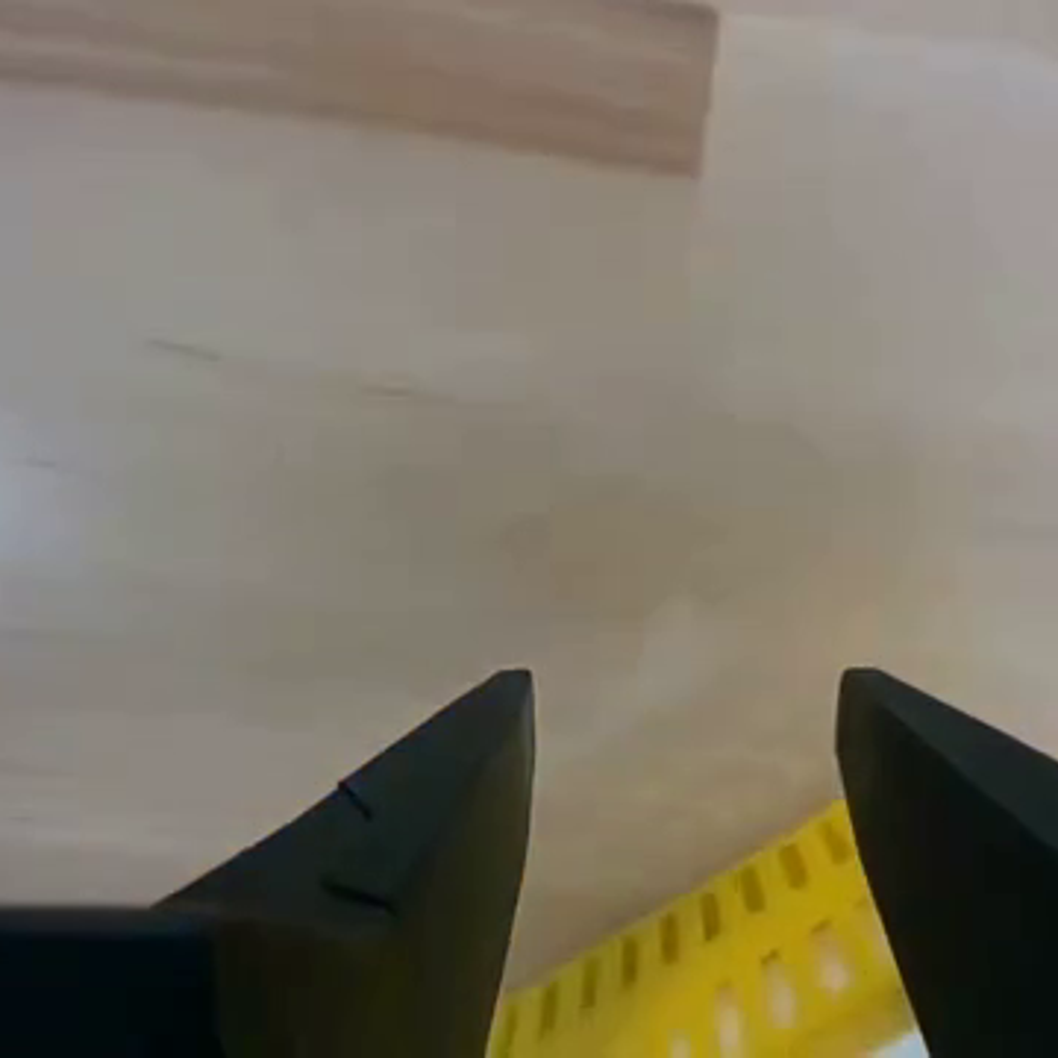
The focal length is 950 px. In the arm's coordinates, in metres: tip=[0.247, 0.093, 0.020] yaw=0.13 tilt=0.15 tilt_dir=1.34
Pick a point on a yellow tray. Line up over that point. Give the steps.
Yellow tray: pixel (750, 971)
Where the gripper would land: (659, 613)
Error right in the image ≈ 0.011 m
Error up in the image ≈ -0.047 m
Image right, in the arm's axes = (cos(yaw), sin(yaw)) = (cos(0.13), sin(0.13)) = (0.992, 0.130)
Image up, in the arm's axes = (-sin(yaw), cos(yaw)) = (-0.130, 0.992)
Move = error right · image right + error up · image up = 0.011 · (0.992, 0.130) + (-0.047) · (-0.130, 0.992) = (0.017, -0.045) m
Goal = tip + move = (0.247, 0.093) + (0.017, -0.045) = (0.264, 0.048) m
Distance to move = √(0.017² + (-0.045)²) = 0.048 m
Lined up already (within 0.02 m)? 0.048 ≥ 0.02, so no
